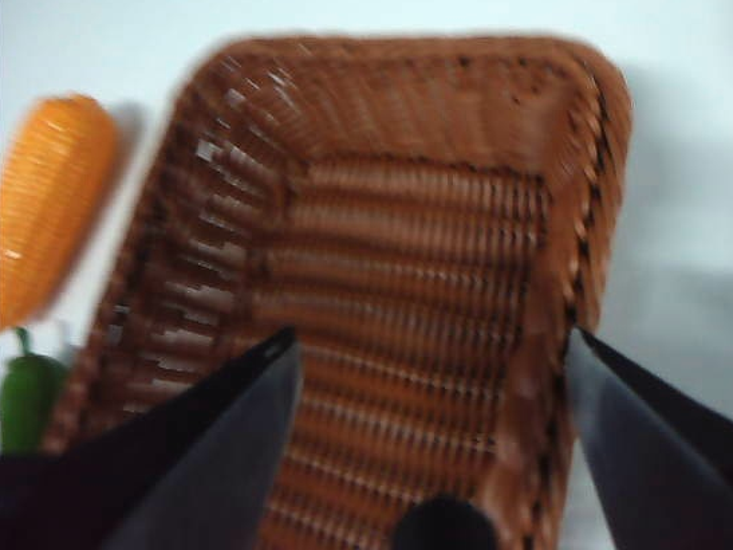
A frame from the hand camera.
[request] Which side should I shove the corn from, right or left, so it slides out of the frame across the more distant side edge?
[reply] Left.
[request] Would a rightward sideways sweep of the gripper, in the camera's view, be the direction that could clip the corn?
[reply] No.
